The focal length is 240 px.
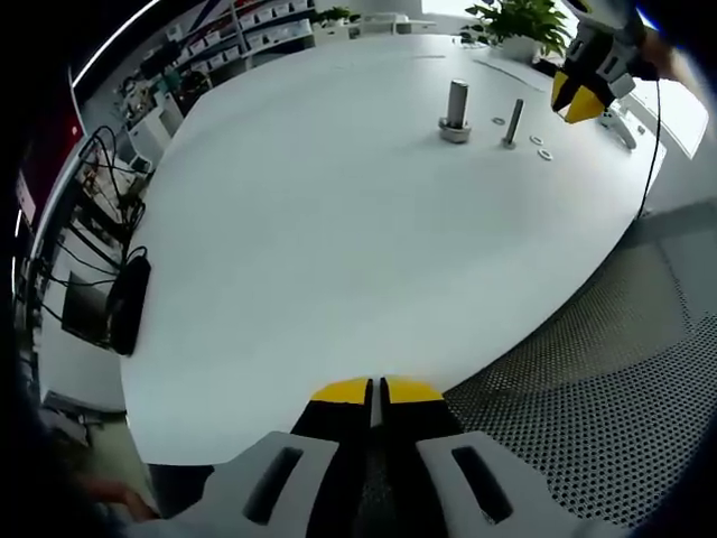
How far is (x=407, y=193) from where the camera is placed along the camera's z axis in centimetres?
18.1

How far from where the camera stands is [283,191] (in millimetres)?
198

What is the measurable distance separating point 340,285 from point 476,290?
88 mm

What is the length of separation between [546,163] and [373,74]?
0.352 meters

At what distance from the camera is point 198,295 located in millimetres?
160

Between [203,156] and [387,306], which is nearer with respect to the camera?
[387,306]

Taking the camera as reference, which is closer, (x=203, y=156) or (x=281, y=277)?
(x=281, y=277)

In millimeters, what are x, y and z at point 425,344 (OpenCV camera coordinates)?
(31, 41, 130)

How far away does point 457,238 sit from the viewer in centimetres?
15.9

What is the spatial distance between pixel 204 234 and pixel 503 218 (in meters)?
0.269

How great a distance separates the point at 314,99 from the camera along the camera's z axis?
297 mm

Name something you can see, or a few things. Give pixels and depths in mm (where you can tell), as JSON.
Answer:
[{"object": "pouch", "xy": [126, 303]}, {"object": "studs", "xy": [454, 112], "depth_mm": 183}]

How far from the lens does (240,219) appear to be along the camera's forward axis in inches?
7.49

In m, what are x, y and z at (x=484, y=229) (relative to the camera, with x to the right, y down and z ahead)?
(0.084, -0.033, 0.160)

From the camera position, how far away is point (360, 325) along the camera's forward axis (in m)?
0.139

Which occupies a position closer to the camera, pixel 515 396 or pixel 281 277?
pixel 515 396

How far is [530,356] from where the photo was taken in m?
0.120

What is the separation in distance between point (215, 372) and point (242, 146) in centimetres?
28.2
